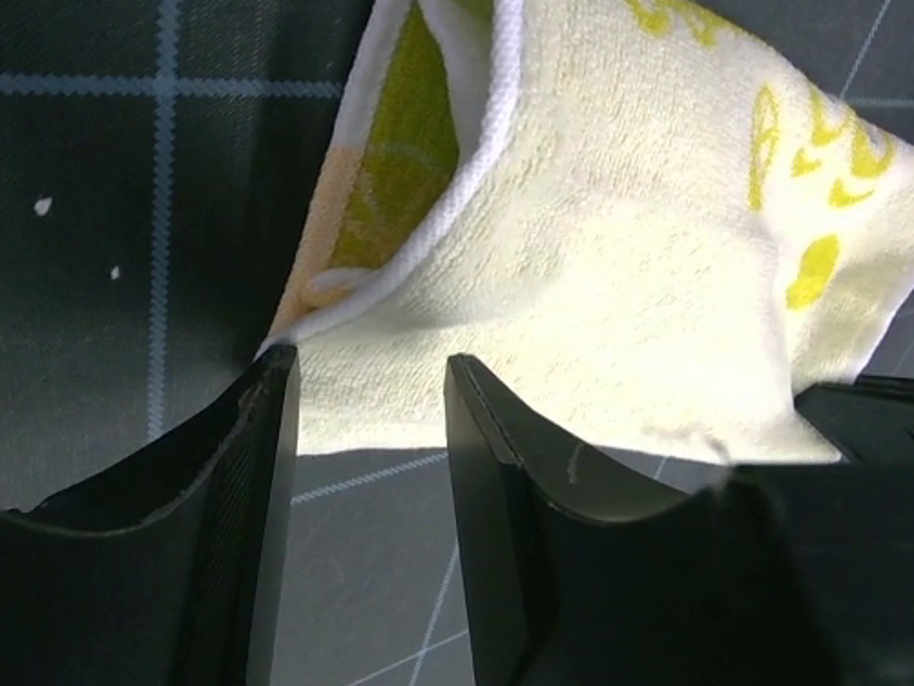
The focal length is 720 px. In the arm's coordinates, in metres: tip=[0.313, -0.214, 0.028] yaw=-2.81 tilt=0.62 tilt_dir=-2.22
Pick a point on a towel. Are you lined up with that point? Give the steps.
Towel: pixel (586, 188)
Going straight down, the gripper lands at: (361, 361)
Offset right in the picture ≈ 0.051 m
Offset up in the picture ≈ 0.031 m
Picture right, in the arm's axes = (cos(yaw), sin(yaw)) = (cos(-2.81), sin(-2.81)) = (-0.946, -0.326)
Picture up, in the arm's axes = (-sin(yaw), cos(yaw)) = (0.326, -0.946)
Move = offset right × picture right + offset up × picture up = 0.051 × (-0.946, -0.326) + 0.031 × (0.326, -0.946) = (-0.038, -0.046) m
Goal = tip + move = (0.313, -0.214) + (-0.038, -0.046) = (0.275, -0.260) m
Length of the move = √((-0.038)² + (-0.046)²) = 0.060 m
Lined up (within 0.02 m)? 0.060 ≥ 0.02, so no
